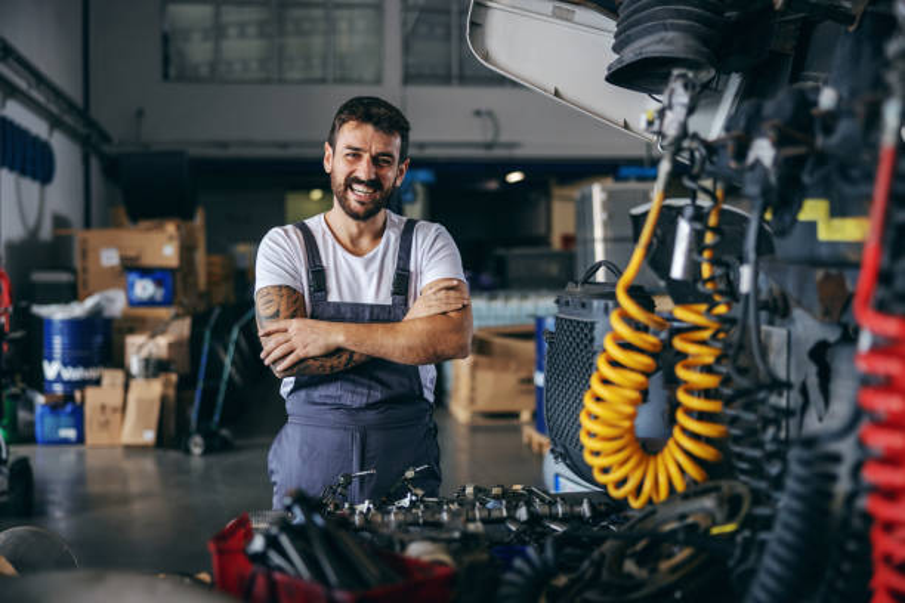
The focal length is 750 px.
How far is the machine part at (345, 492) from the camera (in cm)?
123.7
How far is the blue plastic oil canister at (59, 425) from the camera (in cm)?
522.3
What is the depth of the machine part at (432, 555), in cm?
81.0
